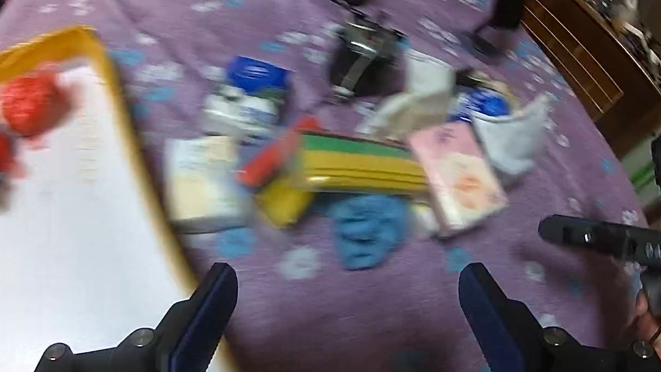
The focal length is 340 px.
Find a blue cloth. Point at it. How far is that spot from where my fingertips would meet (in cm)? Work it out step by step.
Where the fingertips would meet: at (348, 263), depth ≈ 13.1 cm
Blue cloth: at (366, 228), depth ≈ 20.7 cm
Ahead = object depth - fingertip depth = 20.7 - 13.1 = 7.6 cm
Right of the fingertips ≈ 1.1 cm
Down from the fingertips ≈ -0.2 cm
Straight-line distance = √(ahead² + right² + down²) = √(7.6² + 1.1² + (-0.2)²) = 7.7 cm
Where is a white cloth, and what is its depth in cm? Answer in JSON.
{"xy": [515, 134], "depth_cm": 25.4}
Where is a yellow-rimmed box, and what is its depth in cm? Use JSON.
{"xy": [96, 47], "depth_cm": 20.2}
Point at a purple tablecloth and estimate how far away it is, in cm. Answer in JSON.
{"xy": [361, 355], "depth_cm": 19.1}
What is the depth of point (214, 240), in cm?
20.3
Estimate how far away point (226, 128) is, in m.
0.23
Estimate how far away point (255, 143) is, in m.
0.25
